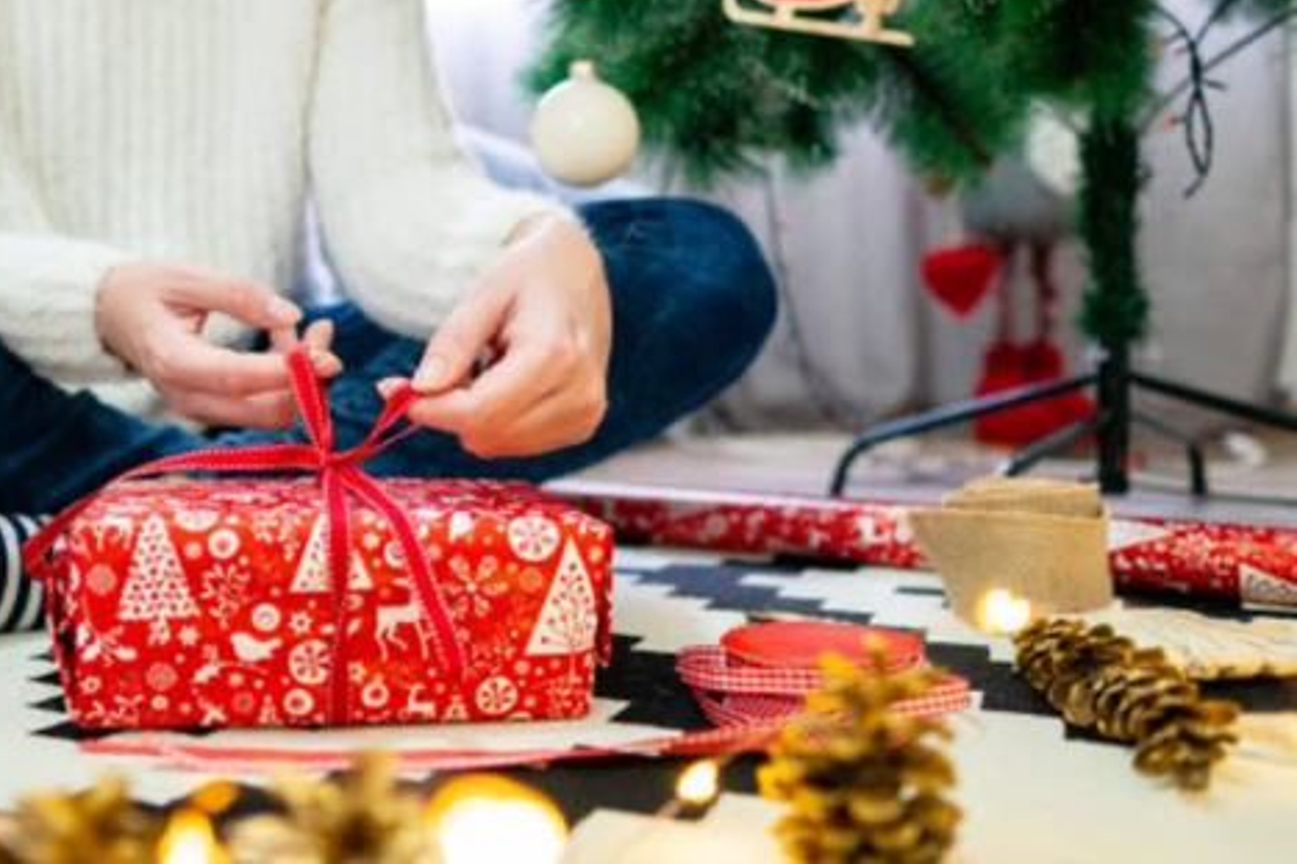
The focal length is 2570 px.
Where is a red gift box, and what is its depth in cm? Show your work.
Pixel: (320, 593)
Edges: (48, 593), (609, 593)
Span in pixels = 609 - 48 = 561 px
Physical span: about 25.0 cm
Depth = focal length * physical span / span in pixels = 2570 * 25.0 / 561 = 114.5 cm
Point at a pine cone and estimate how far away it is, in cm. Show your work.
Pixel: (1128, 698)
Edges: (1023, 632), (1223, 757)
Span in pixels = sqrt((1223 - 1023)^2 + (757 - 632)^2) = 236 px
Physical span: about 10.2 cm
Depth = focal length * physical span / span in pixels = 2570 * 10.2 / 236 = 111.1 cm
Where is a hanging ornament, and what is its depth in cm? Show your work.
Pixel: (584, 129)
Edges: (581, 62), (584, 187)
Span in pixels = sqrt((584 - 581)^2 + (187 - 62)^2) = 125 px
Physical span: about 8.3 cm
Depth = focal length * physical span / span in pixels = 2570 * 8.3 / 125 = 170.6 cm
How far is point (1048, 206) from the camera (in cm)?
238.3
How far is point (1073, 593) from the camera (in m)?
1.376
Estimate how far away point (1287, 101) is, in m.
2.398
